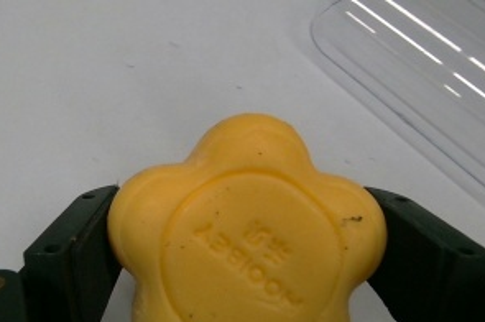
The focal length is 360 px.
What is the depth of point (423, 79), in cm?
15.5
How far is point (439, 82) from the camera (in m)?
0.155
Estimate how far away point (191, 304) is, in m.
0.070
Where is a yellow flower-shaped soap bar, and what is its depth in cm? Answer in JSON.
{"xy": [249, 234], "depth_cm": 6.9}
